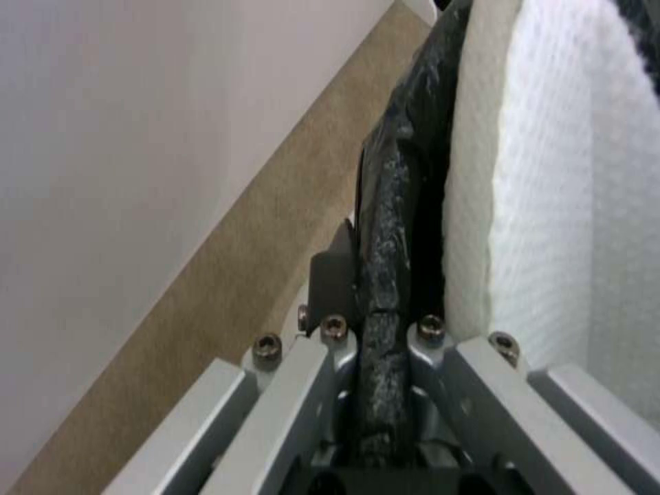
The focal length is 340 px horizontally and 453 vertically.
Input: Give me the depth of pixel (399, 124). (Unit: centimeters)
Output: 13.0 centimeters or so.
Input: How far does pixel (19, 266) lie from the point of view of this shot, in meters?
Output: 0.327 meters or so.
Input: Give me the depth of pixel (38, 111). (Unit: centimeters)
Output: Pixel (38, 111) sits about 28.5 centimeters away.
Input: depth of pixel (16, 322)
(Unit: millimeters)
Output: Close to 348 millimeters.
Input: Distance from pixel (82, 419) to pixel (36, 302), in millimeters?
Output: ~163 millimeters
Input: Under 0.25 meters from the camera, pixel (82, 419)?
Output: no
